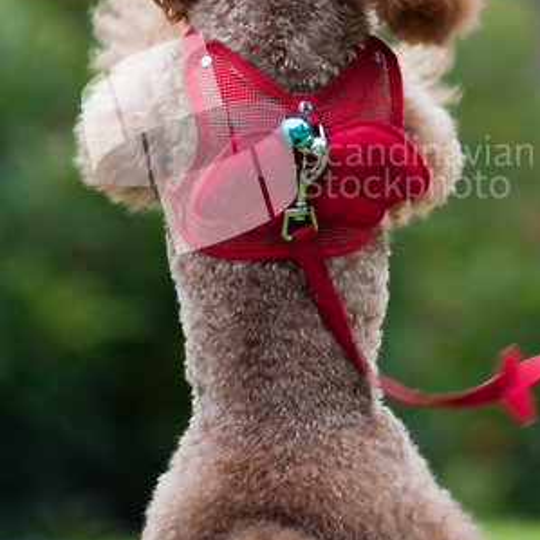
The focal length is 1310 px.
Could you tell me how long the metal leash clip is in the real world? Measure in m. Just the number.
0.06
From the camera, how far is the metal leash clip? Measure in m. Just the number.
0.68
